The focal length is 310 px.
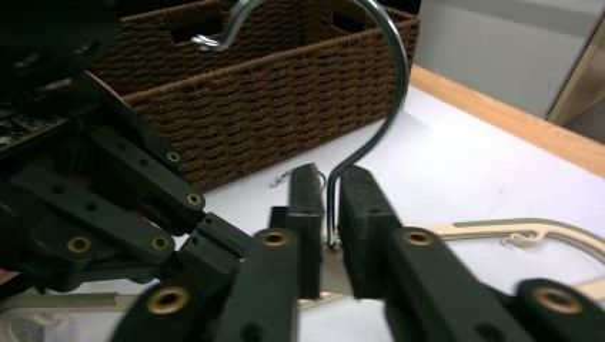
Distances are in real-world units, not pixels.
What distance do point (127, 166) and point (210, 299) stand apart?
89 mm

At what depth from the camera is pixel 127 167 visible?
0.13 meters

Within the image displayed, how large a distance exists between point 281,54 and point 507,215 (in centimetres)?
25.4

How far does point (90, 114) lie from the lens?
0.417 feet

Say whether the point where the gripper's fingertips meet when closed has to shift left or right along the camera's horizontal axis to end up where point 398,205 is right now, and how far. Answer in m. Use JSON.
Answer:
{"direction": "right", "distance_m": 0.085}

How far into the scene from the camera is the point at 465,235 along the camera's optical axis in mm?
270

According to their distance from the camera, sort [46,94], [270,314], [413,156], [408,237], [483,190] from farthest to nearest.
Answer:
[413,156] → [483,190] → [46,94] → [408,237] → [270,314]

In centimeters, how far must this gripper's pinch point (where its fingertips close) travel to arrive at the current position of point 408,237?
4.5

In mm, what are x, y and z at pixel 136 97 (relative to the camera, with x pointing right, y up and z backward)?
(-130, 57, -242)

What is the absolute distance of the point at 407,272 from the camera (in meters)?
0.06

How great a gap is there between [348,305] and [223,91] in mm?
205

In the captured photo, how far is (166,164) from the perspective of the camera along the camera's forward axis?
0.437ft

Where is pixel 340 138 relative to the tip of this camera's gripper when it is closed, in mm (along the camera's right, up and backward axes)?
(39, 46, -275)

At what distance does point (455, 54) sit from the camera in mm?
1400

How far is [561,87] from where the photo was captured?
45.94 inches

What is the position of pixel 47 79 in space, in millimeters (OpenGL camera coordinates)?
(-96, 34, -116)

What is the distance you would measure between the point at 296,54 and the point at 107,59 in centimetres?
30.8

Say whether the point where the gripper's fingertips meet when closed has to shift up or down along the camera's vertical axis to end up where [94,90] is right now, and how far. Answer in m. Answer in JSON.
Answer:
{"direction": "up", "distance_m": 0.042}

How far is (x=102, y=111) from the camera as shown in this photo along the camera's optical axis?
0.13 meters

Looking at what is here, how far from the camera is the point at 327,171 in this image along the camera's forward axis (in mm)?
342

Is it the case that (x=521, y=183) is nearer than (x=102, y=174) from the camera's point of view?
No

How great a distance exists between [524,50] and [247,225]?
139.0 cm

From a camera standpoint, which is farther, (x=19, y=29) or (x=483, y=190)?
(x=483, y=190)

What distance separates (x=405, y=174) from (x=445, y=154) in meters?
0.06

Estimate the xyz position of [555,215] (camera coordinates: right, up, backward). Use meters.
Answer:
(0.231, -0.041, -0.280)

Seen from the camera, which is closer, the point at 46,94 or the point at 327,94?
the point at 46,94

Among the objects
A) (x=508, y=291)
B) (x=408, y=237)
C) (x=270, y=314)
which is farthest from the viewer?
(x=508, y=291)
